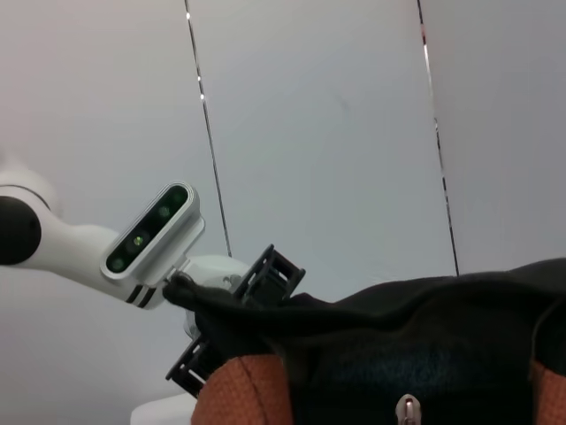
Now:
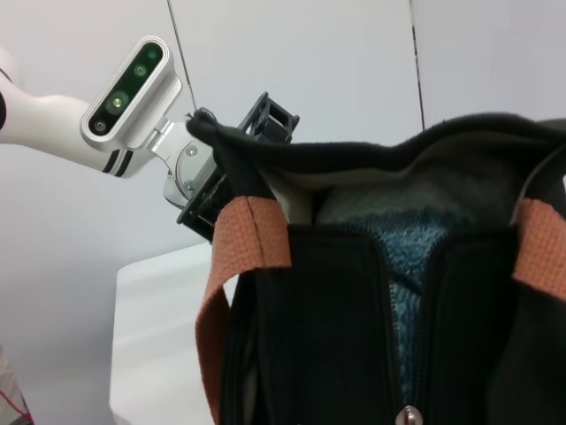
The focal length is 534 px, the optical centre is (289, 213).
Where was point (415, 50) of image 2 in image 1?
[446, 197]
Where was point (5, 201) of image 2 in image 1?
[30, 328]
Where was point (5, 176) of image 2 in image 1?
[34, 303]
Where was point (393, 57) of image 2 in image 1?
[424, 204]
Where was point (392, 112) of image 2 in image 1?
[423, 257]
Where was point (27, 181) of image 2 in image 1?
[55, 309]
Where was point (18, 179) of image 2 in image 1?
[46, 306]
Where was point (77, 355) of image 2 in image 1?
out of view
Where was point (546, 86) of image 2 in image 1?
out of view
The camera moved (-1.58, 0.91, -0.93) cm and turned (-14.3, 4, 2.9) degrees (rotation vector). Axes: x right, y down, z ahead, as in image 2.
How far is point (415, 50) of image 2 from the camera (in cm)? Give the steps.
Match in image 1: (446, 197)
Lens distortion: small
Without the rotation = (446, 197) rotated by (14.3, -4, -2.9) degrees = (407, 54)
Parallax in x = 407 - 415 = -8 px, too small to triangulate
Depth by eye ≈ 92.2 cm
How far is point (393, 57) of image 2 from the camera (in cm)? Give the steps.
Match in image 1: (424, 204)
Lens distortion: small
Without the rotation = (424, 204) rotated by (14.3, -4, -2.9) degrees = (385, 62)
Parallax in x = 385 - 393 = -8 px, too small to triangulate
Depth by eye ≈ 92.1 cm
